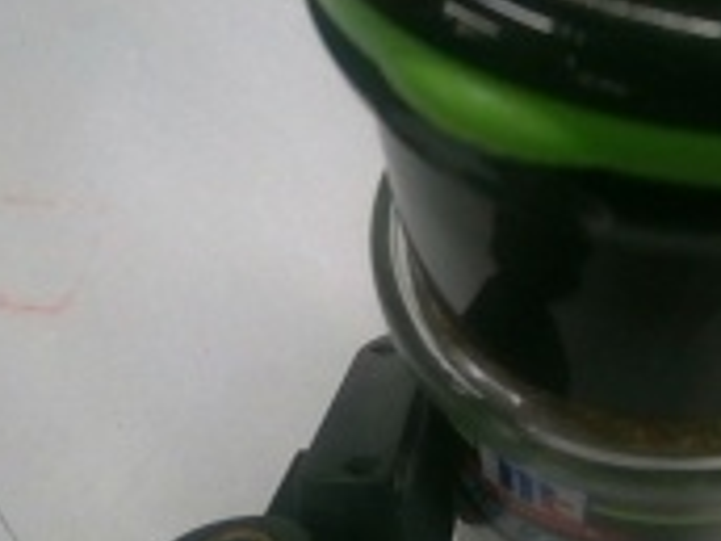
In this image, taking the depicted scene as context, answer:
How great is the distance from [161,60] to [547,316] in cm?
17.2

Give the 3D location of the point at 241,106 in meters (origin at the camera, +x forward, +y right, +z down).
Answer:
(0.193, -0.022, -0.032)

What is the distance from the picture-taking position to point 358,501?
0.07m

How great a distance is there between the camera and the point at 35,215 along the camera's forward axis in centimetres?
18.4

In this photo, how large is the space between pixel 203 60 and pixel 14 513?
3.91 inches

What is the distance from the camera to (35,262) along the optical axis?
0.18 m

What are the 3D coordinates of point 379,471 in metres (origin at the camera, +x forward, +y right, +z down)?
(0.067, 0.002, 0.015)

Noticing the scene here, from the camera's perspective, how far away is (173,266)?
6.76 inches

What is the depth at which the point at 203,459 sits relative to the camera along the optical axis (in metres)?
0.15

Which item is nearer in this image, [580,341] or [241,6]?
[580,341]

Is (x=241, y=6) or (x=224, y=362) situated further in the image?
(x=241, y=6)

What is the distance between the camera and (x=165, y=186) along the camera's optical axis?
0.18m

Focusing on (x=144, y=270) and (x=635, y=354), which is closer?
(x=635, y=354)

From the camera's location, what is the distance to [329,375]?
0.15 metres

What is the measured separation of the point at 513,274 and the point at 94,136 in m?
0.16

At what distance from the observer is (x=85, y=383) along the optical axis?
6.29 inches

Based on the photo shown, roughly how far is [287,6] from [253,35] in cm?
1.1
